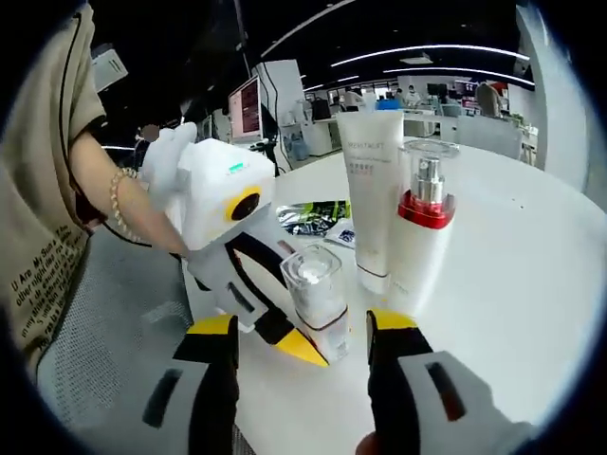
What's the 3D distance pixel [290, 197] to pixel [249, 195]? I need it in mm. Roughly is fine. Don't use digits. Three hundred ninety millimetres
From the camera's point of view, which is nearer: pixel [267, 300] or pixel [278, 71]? Pixel [267, 300]
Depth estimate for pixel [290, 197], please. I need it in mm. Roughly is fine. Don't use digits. Four hundred ninety-six millimetres
